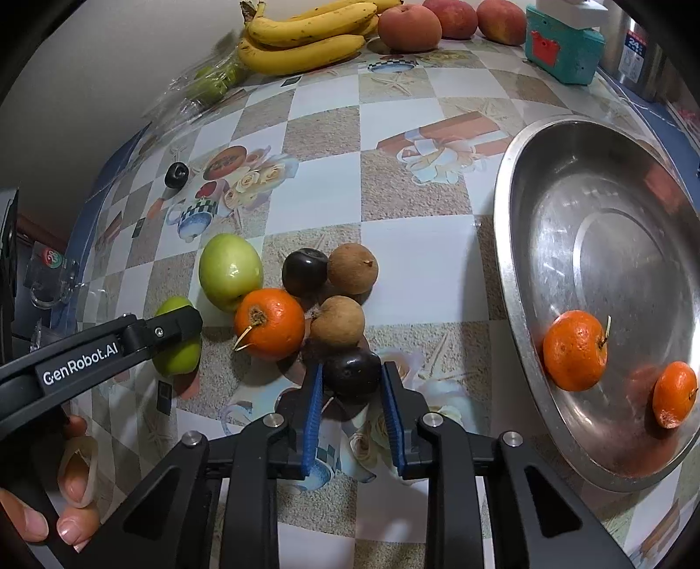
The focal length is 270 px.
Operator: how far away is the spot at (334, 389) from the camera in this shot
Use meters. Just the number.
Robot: 0.117
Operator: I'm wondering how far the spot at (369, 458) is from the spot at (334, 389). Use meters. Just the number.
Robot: 0.044
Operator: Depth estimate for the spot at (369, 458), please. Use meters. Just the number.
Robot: 0.120
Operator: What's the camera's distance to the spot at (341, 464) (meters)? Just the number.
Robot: 0.123
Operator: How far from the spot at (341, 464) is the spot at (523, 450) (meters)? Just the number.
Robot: 0.096
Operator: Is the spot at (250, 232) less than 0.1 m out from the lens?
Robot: no
